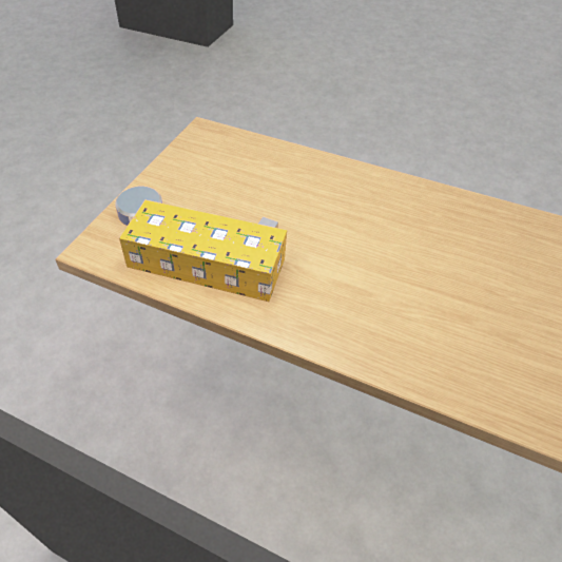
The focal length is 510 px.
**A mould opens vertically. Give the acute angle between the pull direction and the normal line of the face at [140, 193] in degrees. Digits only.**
0

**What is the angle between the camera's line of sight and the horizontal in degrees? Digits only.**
49

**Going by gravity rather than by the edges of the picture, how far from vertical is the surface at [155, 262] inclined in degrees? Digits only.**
0

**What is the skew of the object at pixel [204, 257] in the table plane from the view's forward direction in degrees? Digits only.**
79

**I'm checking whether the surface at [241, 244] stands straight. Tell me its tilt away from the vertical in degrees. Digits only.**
90

